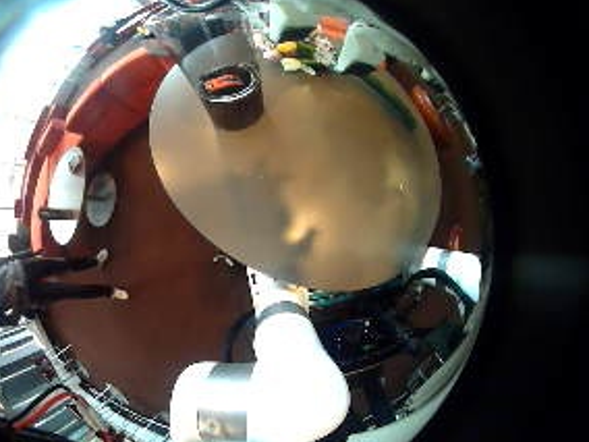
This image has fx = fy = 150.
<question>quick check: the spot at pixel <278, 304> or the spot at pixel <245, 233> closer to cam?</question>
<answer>Going with the spot at pixel <278, 304>.</answer>
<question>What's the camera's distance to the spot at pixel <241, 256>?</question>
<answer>I'd say 11.2in.</answer>
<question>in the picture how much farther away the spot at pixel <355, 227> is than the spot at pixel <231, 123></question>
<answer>Roughly 2.7in.</answer>
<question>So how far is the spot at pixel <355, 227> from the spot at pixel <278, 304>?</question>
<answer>8.3in</answer>
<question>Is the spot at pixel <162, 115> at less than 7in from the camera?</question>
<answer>no</answer>
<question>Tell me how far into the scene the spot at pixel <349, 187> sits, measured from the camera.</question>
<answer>13.2in, roughly.</answer>
